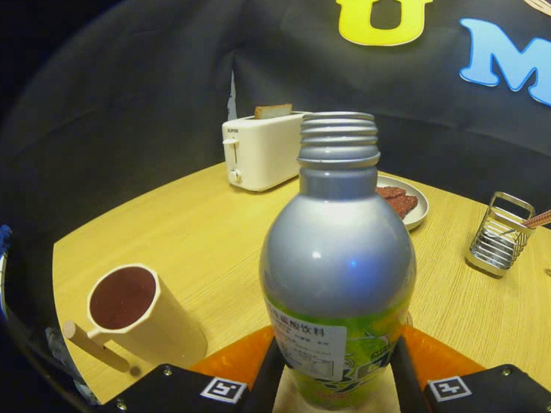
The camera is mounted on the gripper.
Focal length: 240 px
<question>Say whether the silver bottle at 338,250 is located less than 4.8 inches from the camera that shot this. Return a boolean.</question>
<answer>true</answer>
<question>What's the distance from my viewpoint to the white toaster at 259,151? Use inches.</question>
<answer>18.7 inches</answer>
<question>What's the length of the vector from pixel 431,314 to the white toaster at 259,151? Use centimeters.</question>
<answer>42.7 centimeters</answer>
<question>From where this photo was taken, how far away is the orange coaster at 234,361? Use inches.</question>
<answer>3.7 inches</answer>
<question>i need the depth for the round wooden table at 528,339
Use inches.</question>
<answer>4.1 inches</answer>
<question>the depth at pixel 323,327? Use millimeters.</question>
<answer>73 millimeters</answer>
